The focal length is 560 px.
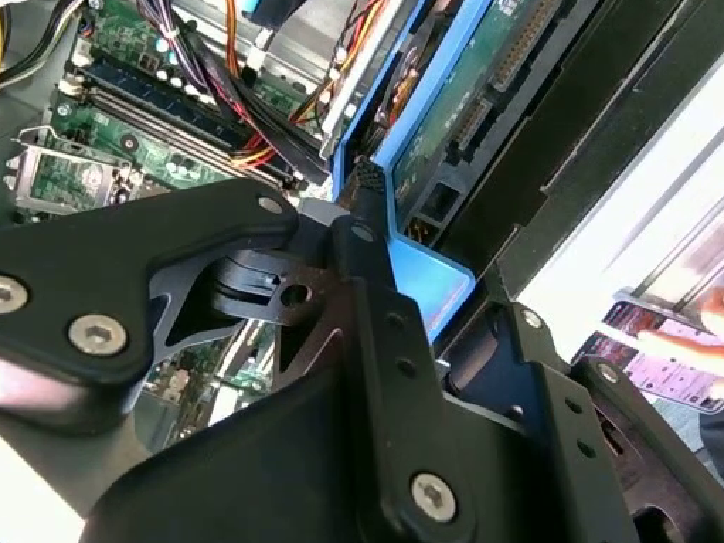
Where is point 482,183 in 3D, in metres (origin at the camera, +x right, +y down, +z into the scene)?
(0.031, -0.022, 0.143)

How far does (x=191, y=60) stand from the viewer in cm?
28.5

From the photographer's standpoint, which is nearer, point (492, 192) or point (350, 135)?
point (492, 192)

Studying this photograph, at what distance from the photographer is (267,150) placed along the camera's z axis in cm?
30.7

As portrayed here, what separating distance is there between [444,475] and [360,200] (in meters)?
0.090

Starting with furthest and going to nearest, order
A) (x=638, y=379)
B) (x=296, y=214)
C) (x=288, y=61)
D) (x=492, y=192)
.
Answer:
(x=638, y=379) > (x=288, y=61) > (x=492, y=192) > (x=296, y=214)

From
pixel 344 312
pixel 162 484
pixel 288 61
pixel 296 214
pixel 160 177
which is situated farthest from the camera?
pixel 160 177

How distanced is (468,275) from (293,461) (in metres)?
0.078

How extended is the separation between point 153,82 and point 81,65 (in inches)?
1.58

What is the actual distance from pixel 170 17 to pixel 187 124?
8.8cm

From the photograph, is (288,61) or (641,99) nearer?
(641,99)

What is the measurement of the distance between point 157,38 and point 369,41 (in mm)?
176

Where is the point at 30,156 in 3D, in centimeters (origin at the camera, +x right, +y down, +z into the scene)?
(-20.7, -7.2, 35.0)

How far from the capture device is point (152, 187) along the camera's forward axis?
38.4 centimetres

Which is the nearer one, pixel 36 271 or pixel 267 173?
pixel 36 271

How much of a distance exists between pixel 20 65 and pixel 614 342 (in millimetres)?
466

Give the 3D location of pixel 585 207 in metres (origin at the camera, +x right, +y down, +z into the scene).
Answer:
(0.087, -0.025, 0.216)

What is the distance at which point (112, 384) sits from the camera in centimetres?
6.4

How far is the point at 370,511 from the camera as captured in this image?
0.202 feet

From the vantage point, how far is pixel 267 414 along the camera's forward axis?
7.2 centimetres

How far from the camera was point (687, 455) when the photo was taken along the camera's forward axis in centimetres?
9.9

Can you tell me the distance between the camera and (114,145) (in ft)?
1.212

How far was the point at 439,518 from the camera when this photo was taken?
0.062 m
